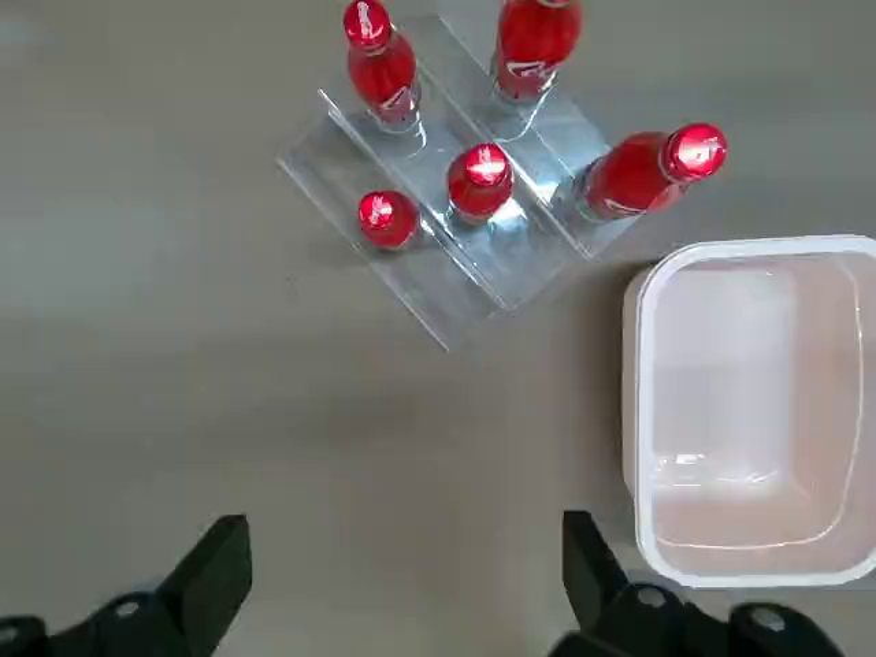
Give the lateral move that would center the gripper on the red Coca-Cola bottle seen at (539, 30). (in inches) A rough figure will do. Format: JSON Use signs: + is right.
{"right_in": 3}

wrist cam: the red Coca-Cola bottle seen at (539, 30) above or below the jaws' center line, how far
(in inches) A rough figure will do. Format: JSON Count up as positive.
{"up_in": 8}

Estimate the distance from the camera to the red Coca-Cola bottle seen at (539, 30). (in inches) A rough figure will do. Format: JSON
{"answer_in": 12}

